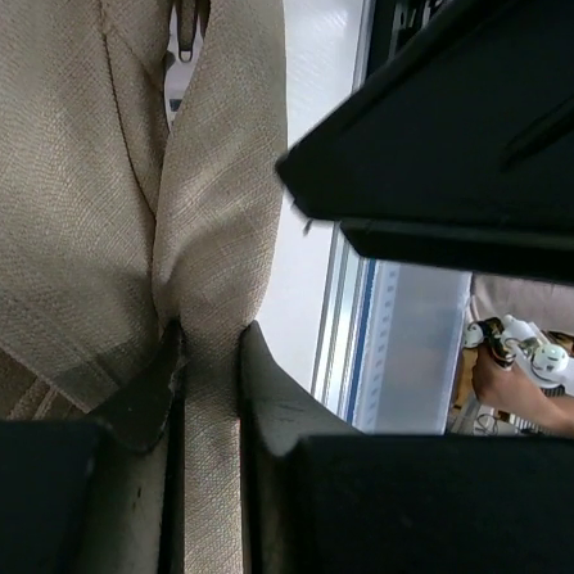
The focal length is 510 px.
How far must the arm move sideways so the gripper is aligned with the cloth at [9, 226]? Measure in cm. Round it. Say it as you would aloud.
left four centimetres

